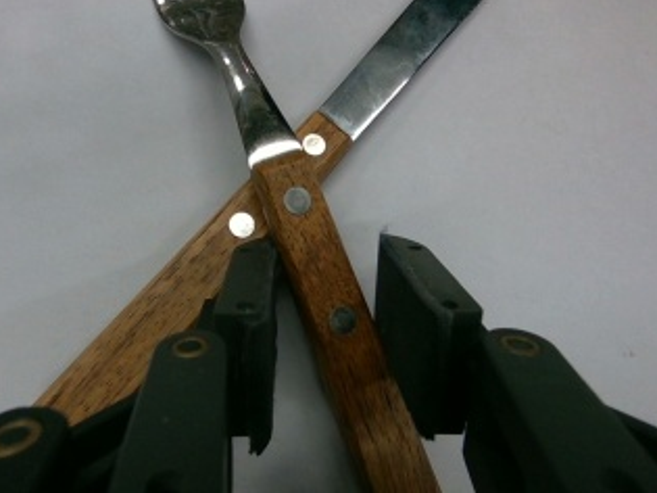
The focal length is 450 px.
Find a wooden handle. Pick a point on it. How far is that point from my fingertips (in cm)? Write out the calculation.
Where the fingertips would meet: at (328, 272), depth: about 11.4 cm
Wooden handle: at (380, 435), depth: about 8.1 cm
Forward = object depth - fingertip depth = 8.1 - 11.4 = -3.3 cm
Right of the fingertips: about 0.7 cm
Down from the fingertips: about 2.7 cm
Distance = sqrt(forward^2 + right^2 + down^2) = sqrt((-3.3)^2 + 0.7^2 + 2.7^2) = 4.3 cm
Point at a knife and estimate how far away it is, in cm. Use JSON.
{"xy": [103, 374], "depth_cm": 8.5}
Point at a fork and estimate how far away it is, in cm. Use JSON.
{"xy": [203, 15], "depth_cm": 12.5}
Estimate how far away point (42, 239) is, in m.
0.110
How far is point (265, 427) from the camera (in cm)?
7.1
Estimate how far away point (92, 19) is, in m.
0.126
